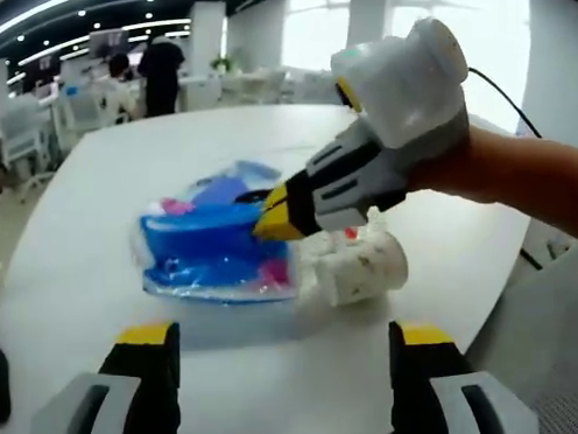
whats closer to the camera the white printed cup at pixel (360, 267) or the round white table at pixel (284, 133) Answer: white printed cup
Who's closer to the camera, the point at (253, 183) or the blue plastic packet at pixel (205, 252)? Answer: blue plastic packet at pixel (205, 252)
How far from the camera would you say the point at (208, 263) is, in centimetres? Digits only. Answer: 19.9
